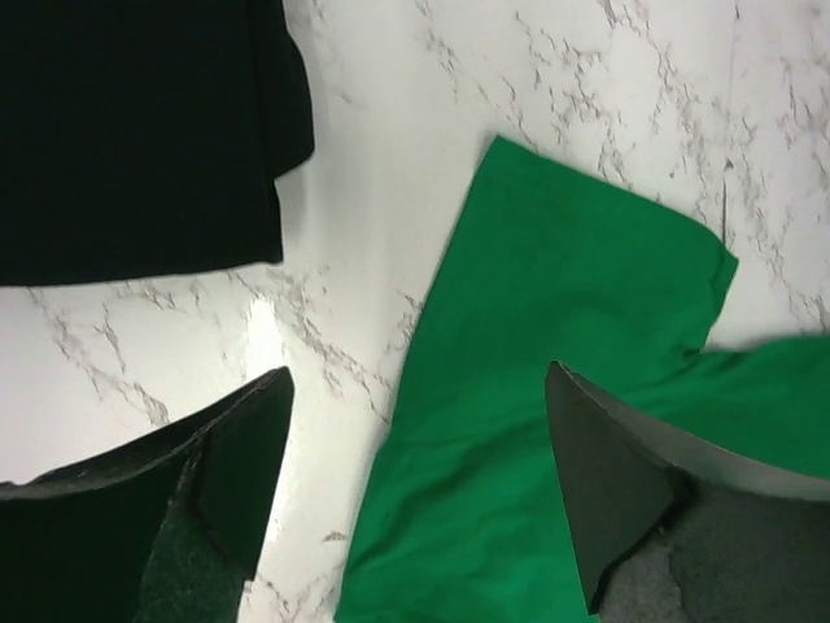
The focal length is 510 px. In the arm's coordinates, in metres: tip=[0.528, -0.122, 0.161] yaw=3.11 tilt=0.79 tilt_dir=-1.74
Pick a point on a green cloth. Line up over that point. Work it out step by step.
Green cloth: at (568, 269)
Where the gripper would land: (386, 322)
Gap right in the image ≈ 0.105 m
Gap up in the image ≈ 0.029 m
Image right, in the arm's axes = (cos(yaw), sin(yaw)) = (cos(3.11), sin(3.11)) = (-1.000, 0.032)
Image up, in the arm's axes = (-sin(yaw), cos(yaw)) = (-0.032, -1.000)
Move = gap right · image right + gap up · image up = 0.105 · (-1.000, 0.032) + 0.029 · (-0.032, -1.000) = (-0.106, -0.026) m
Goal = tip + move = (0.528, -0.122) + (-0.106, -0.026) = (0.422, -0.148) m
Distance to move = √((-0.106)² + (-0.026)²) = 0.109 m
Already lined up (within 0.02 m)? 0.109 ≥ 0.02, so no
